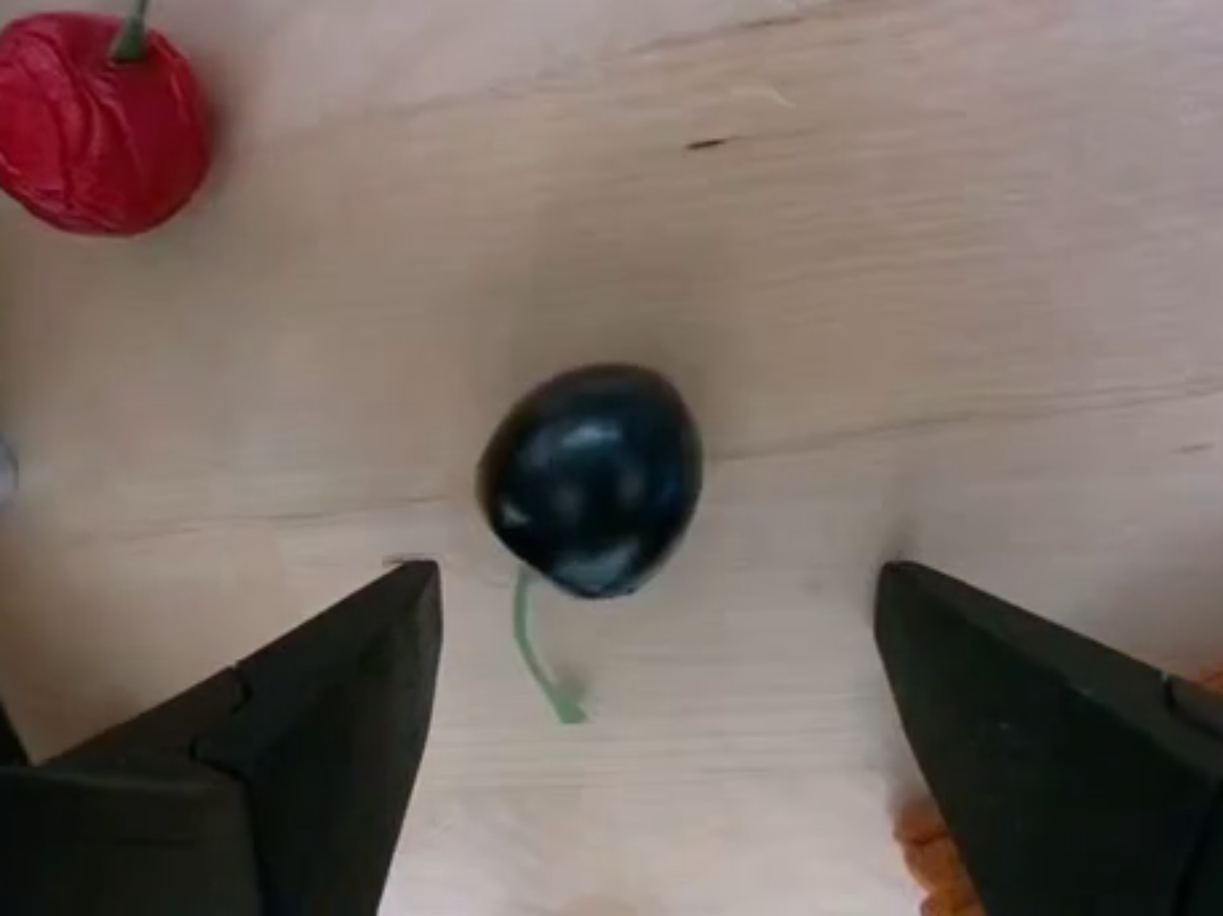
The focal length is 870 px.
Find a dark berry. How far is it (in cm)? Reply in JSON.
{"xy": [594, 479], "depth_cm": 9.3}
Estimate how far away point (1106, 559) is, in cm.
10.5
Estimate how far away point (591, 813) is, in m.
0.131
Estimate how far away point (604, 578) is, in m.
0.097
